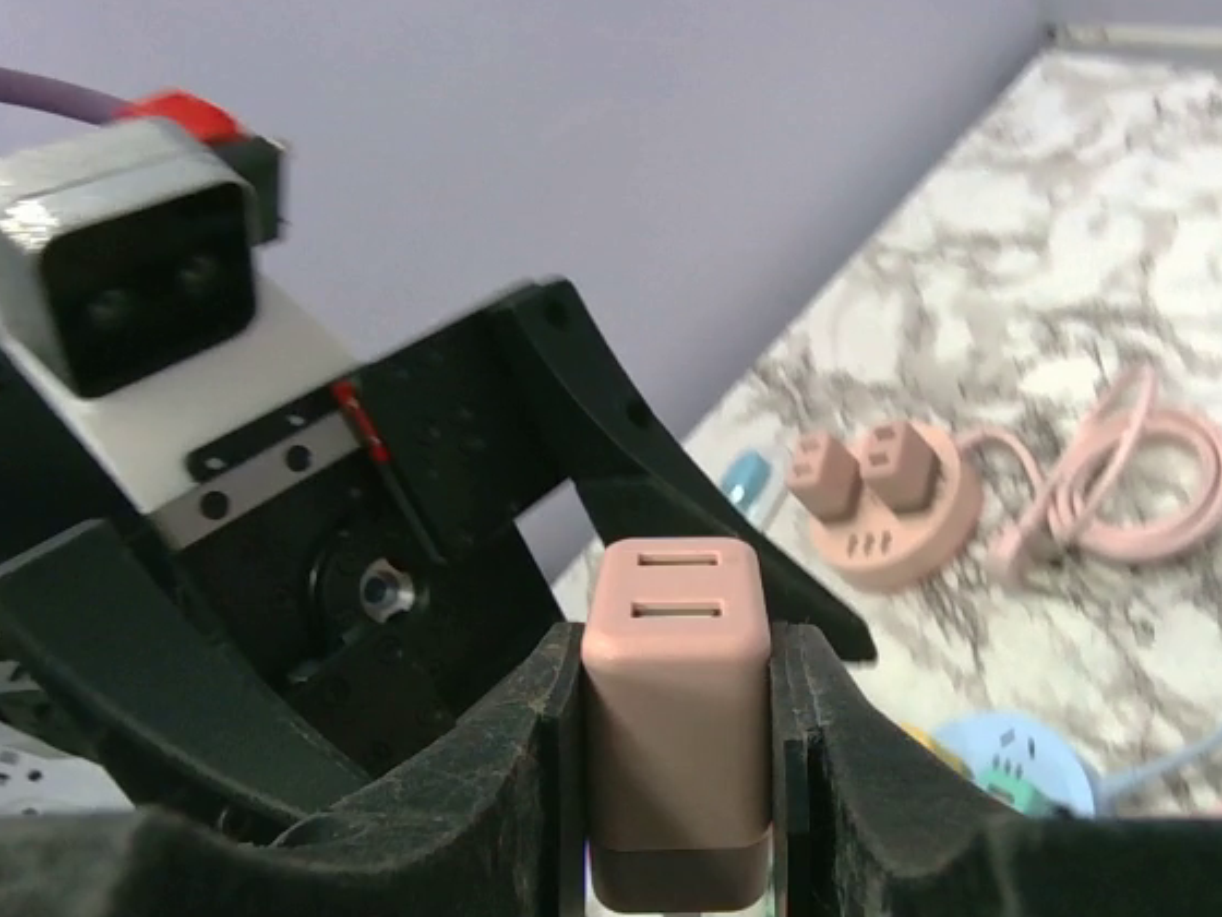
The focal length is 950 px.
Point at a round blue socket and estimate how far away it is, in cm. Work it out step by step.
Location: (1031, 773)
Edge pixels: (952, 723), (1097, 804)
Apparent size = sqrt((1097 - 952)**2 + (804 - 723)**2) = 166 px
Physical size ~ 7.9 cm
Depth = focal length * physical size / apparent size = 950 * 7.9 / 166 = 45.2 cm
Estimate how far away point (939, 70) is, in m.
0.805
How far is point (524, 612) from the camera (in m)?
0.251
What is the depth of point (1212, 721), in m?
0.432
